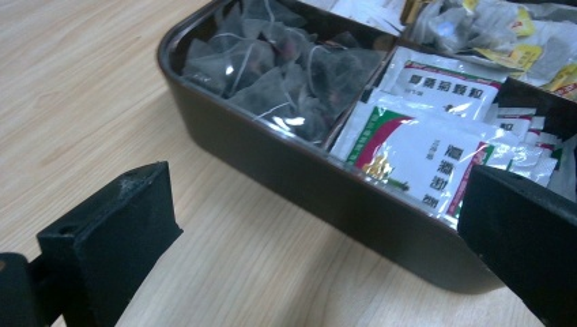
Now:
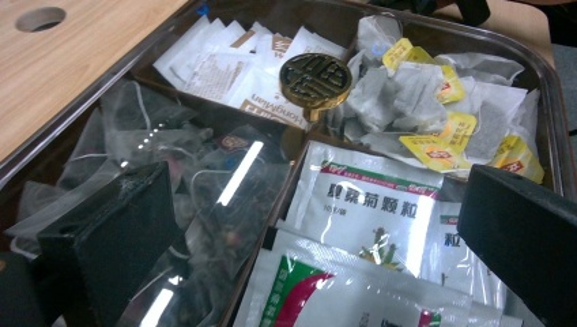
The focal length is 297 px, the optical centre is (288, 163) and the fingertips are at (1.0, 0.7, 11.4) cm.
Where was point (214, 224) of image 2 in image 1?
[320, 87]
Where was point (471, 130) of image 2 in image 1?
[535, 57]
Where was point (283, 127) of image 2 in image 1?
[376, 35]
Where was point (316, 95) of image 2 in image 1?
out of view
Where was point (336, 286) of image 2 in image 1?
[416, 124]
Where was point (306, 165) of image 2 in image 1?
[393, 62]
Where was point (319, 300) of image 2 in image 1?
[402, 131]
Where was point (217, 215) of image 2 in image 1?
[323, 81]
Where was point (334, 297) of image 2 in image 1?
[413, 130]
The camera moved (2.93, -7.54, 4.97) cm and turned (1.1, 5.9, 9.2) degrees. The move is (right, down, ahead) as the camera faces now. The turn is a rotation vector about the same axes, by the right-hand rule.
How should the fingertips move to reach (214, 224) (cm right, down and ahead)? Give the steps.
Match in image 1: (320, 87)
Lens distortion: small
Without the rotation = (320, 87) rotated by (-1.1, -5.9, -9.2) degrees = (277, 92)
Shift in y = 92 - 224 = -132 px
Pixels from centre = 92 - 163 = -71 px
Depth = (focal length · move down - pixels from centre · move ahead) / shift = (297 · (-7.54) - (-71) · 4.97) / (-132) = (-2239.38 - (-352.87)) / (-132) = -1886.51 / (-132) = 14.3 cm
Right of the camera = (x - centre x) · depth / focal length = (214 - 288) · 14.3 / 297 = -3.6 cm
Down from the camera = (y - centre y) · depth / focal length = (224 - 163) · 14.3 / 297 = 2.9 cm
Offset = (right, down, depth) - fingertips = (-3.6, 2.9, 14.3) - (1.0, 0.7, 11.4) = (-4.6, 2.2, 2.9) cm
If I closed now, would that point be between the fingertips? no
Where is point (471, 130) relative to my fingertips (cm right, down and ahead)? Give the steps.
Match in image 1: (535, 57)
Lens distortion: small
Without the rotation = (535, 57) rotated by (-1.1, -5.9, -9.2) degrees = (468, 38)
Shift in y = 38 - 130 = -92 px
Pixels from centre = 38 - 163 = -125 px
Depth = (focal length · move down - pixels from centre · move ahead) / shift = (297 · (-7.54) - (-125) · 4.97) / (-92) = (-2239.38 - (-621.25)) / (-92) = -1618.13 / (-92) = 17.6 cm
Right of the camera ≈ 11.0 cm
Down from the camera ≈ -2.0 cm
Offset = (right, down, depth) - fingertips = (11.0, -2.0, 17.6) - (1.0, 0.7, 11.4) = (10.0, -2.7, 6.2) cm
If I closed now, would that point be between the fingertips? no
